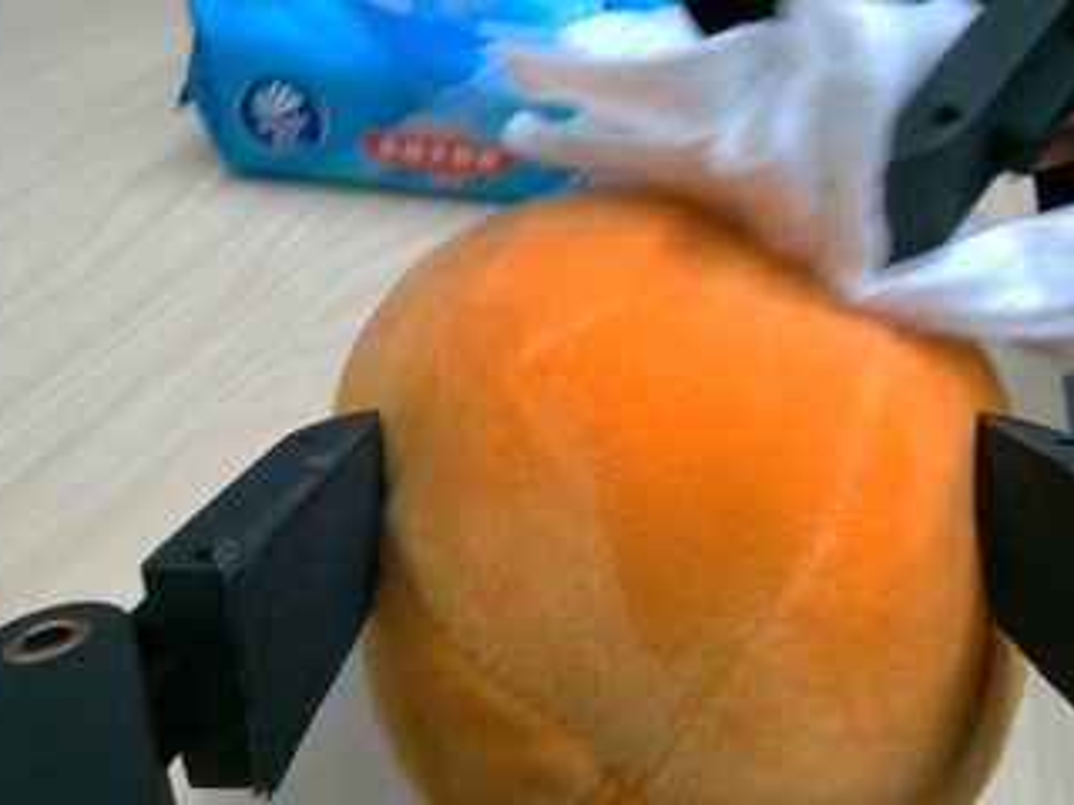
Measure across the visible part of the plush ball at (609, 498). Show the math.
Real size ≈ 7.0 cm
Edges: (387, 498), (971, 498)
Apparent size = 971 − 387 = 584 px
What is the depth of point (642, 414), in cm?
7.7
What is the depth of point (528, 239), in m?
0.092
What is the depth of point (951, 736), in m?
0.079
